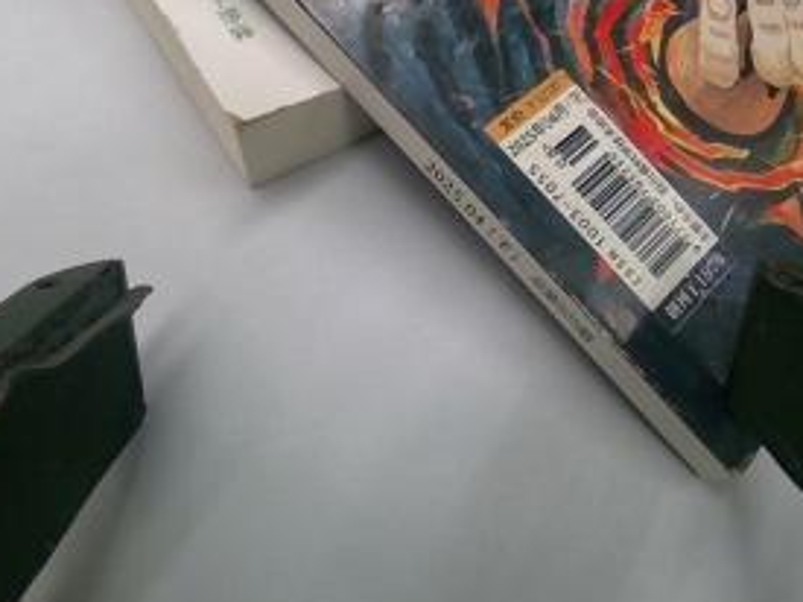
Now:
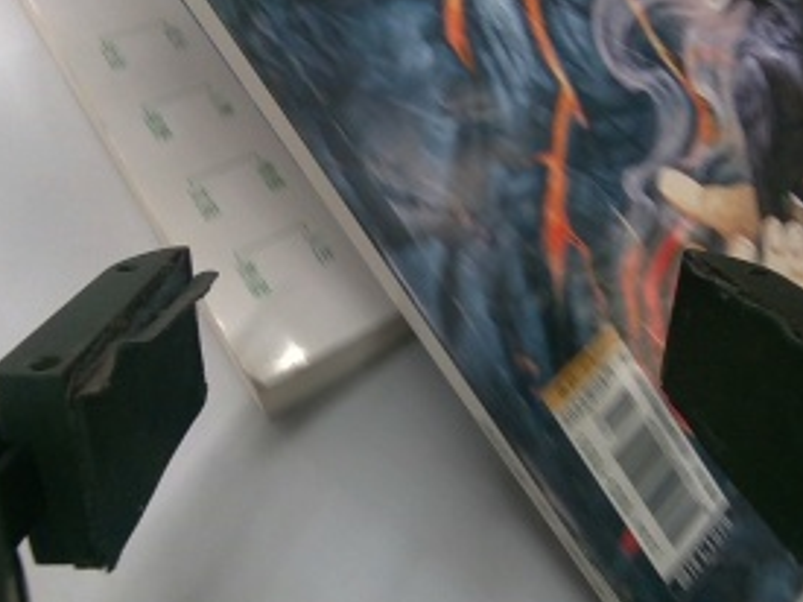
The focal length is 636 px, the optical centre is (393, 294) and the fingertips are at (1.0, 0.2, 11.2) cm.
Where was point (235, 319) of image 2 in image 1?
[213, 62]
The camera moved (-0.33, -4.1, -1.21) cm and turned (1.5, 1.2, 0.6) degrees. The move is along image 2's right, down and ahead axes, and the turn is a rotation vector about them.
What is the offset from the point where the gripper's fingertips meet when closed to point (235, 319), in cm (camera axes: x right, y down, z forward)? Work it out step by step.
Same point in image 1: (213, 62)
Lens distortion: small
With the camera's turn undone = (213, 62) rotated by (-1.5, -1.2, -0.6) degrees = (198, 81)
Shift in y = 81 − 319 = -238 px
Pixels from centre = 81 − 294 = -213 px
Depth = (focal length × move down − pixels from centre × move ahead) ÷ shift = (636 × (-4.1) − (-213) × (-1.21)) ÷ (-238) = (-2607.6 − 257.73) ÷ (-238) = -2865.33 ÷ (-238) = 12.0 cm
Right of the camera = (x − centre x) × depth ÷ focal length = (235 − 393) × 12.0 ÷ 636 = -3.0 cm
Down from the camera = (y − centre y) × depth ÷ focal length = (319 − 294) × 12.0 ÷ 636 = 0.5 cm
Offset = (right, down, depth) − fingertips = (-3.0, 0.5, 12.0) − (1.0, 0.2, 11.2) = (-4.0, 0.3, 0.8) cm
Between the fingers? maybe
